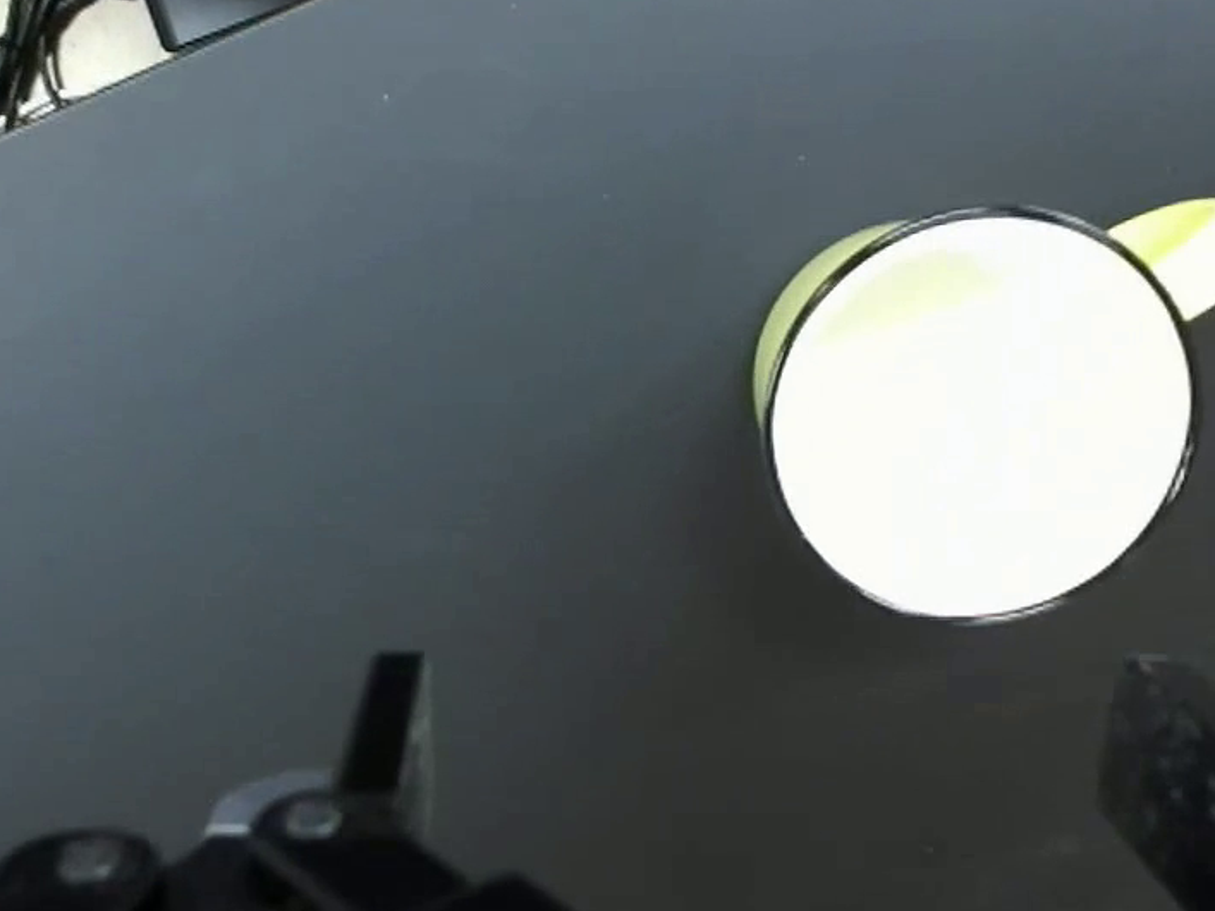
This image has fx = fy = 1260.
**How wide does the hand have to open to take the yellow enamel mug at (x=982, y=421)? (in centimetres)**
9.8 centimetres

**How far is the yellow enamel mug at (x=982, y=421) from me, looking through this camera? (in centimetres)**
28.7 centimetres

